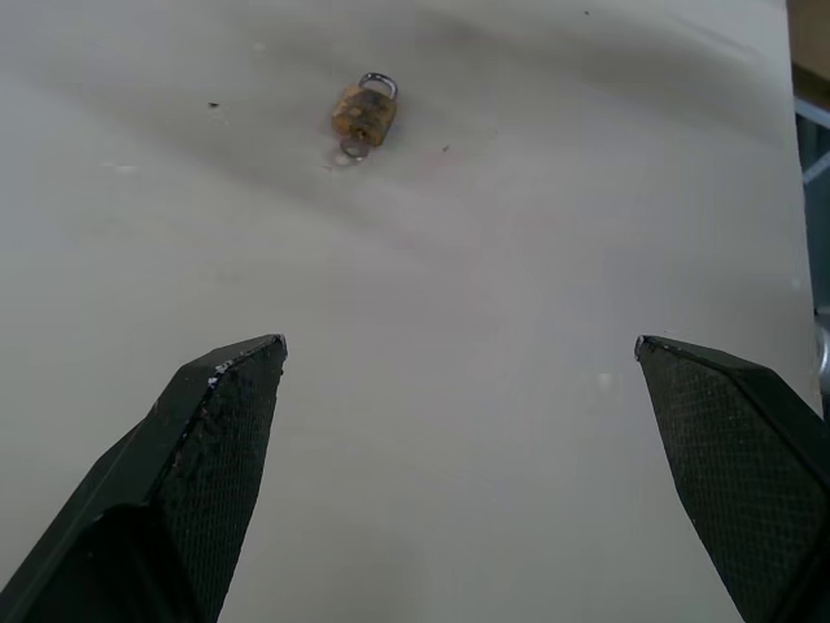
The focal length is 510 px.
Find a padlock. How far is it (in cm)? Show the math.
Position in the image: (363, 114)
Opposite edges: (337, 102), (389, 128)
Span in pixels = √((389 - 337)² + (128 - 102)²) = 58 px
Physical span ≈ 2.4 cm
Distance = focal length × physical span / span in pixels = 510 × 2.4 / 58 = 21.1 cm
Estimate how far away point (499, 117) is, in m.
0.249
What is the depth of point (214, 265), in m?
0.174
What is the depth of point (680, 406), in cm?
8.6
